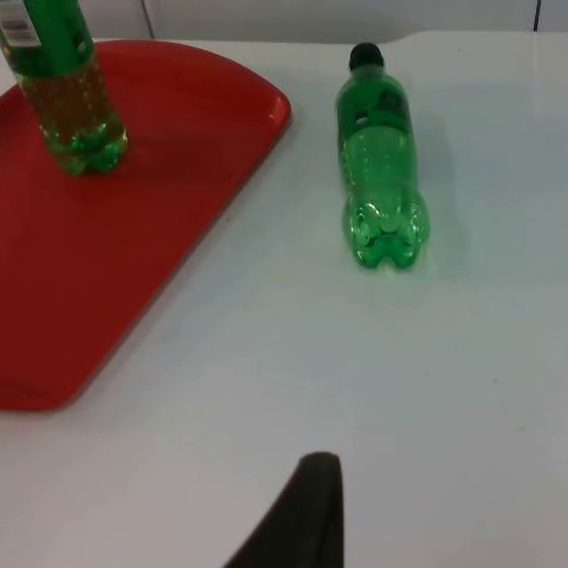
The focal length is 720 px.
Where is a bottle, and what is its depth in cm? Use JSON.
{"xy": [383, 212], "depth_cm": 47.8}
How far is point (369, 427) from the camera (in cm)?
43.0
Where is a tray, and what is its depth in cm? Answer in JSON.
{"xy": [89, 245], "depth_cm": 54.0}
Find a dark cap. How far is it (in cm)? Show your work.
Location: (366, 53)
Endpoints: (350, 57), (381, 53)
Size in the image = sqrt((381 - 350)**2 + (57 - 53)**2) = 31 px
Physical size ~ 2.6 cm
Distance = focal length * physical size / size in the image = 720 * 2.6 / 31 = 60.4 cm
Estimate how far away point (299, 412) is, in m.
0.440
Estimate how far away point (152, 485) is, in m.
0.413
